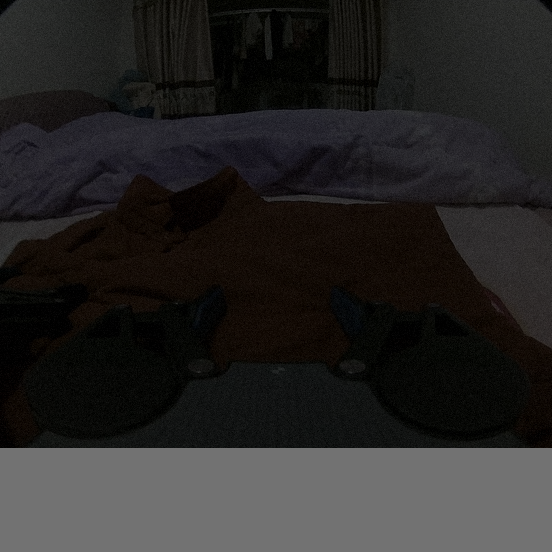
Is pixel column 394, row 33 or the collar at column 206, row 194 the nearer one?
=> The collar at column 206, row 194 is the nearer one.
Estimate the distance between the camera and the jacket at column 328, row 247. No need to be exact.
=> Its depth is about 18 cm.
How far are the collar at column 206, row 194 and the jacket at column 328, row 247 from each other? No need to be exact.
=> Just about 14 cm.
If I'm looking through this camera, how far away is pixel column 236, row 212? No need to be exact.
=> Looks like 26 cm.
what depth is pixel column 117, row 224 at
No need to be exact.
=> About 23 cm from the camera.
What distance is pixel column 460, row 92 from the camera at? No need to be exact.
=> Somewhere near 115 cm.
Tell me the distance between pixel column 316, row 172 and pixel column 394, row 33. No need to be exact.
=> They're about 253 cm apart.
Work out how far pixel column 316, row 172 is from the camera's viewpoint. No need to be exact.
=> 35 cm, roughly.
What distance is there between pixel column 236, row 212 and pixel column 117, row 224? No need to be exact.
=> roughly 13 cm
